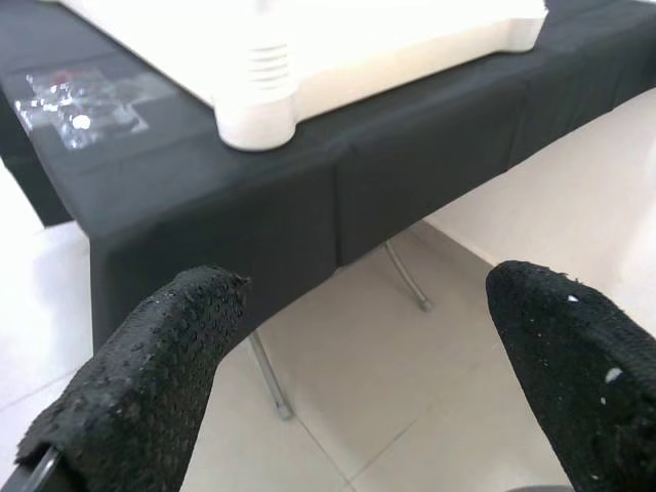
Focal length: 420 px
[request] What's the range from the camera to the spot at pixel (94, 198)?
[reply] 235 mm
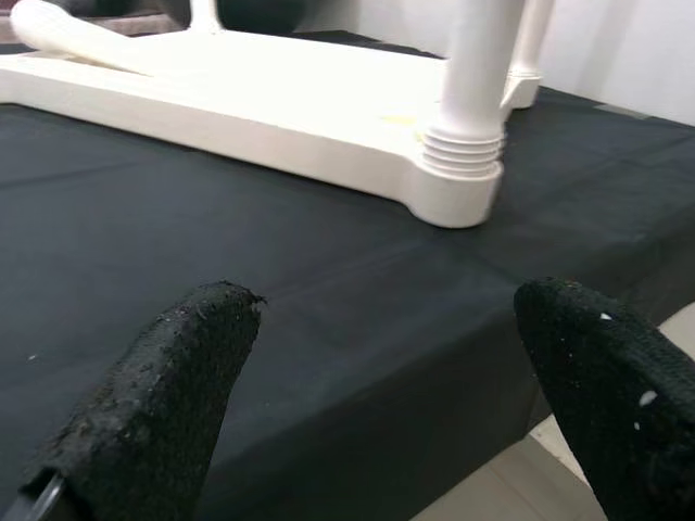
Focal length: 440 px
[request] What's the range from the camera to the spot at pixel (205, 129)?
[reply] 400 mm
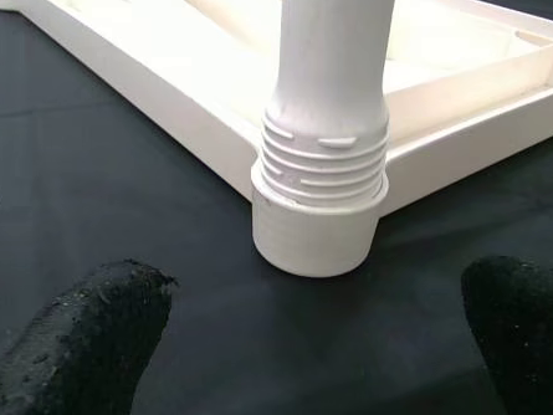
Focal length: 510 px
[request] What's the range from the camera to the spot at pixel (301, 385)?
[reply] 177 mm
